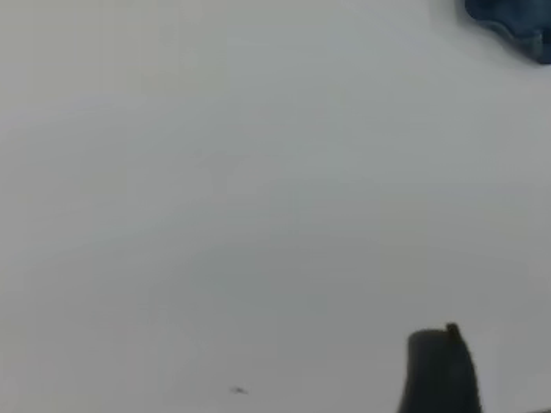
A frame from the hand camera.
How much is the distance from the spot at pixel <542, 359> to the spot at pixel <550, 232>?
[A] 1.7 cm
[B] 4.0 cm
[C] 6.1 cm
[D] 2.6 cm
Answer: C
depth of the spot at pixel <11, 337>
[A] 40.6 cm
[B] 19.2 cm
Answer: A
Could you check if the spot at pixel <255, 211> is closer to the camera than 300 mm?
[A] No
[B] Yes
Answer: A
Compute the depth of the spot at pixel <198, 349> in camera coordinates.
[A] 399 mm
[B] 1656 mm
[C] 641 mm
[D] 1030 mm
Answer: A
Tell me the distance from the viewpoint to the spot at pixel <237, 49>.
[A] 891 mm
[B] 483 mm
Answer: B
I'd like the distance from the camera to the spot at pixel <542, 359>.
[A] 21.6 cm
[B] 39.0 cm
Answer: B
